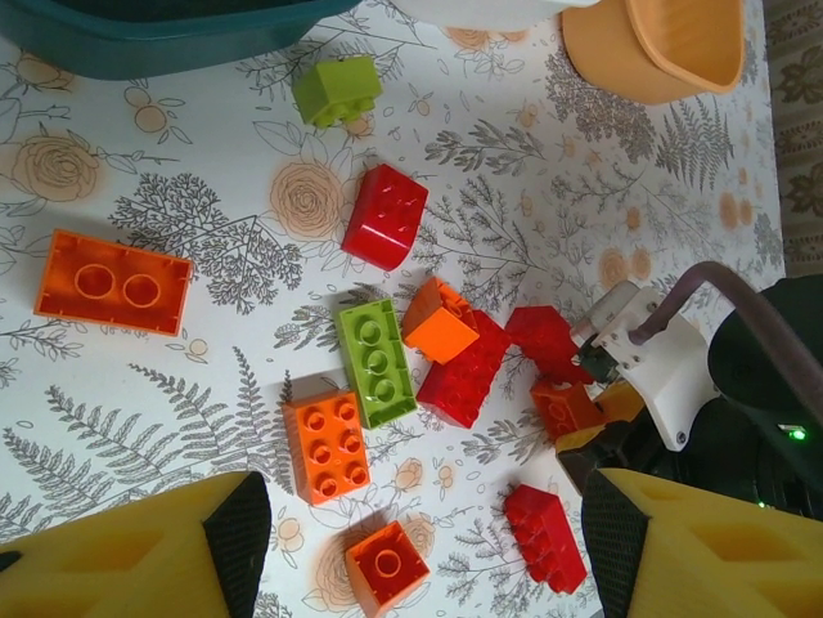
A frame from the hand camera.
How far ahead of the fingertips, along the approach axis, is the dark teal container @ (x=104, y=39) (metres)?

Roughly 0.104 meters.

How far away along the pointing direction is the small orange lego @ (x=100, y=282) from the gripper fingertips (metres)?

Roughly 0.103 meters ahead of the tips.

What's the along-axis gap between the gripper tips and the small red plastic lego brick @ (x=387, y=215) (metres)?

Still 0.187 meters.

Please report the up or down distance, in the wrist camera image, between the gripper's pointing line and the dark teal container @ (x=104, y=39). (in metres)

Approximately 0.080 meters up.

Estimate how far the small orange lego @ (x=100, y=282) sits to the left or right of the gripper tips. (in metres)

Approximately 0.121 meters to the left.

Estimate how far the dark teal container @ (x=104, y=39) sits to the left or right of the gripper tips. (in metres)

Looks like 0.098 meters to the left.

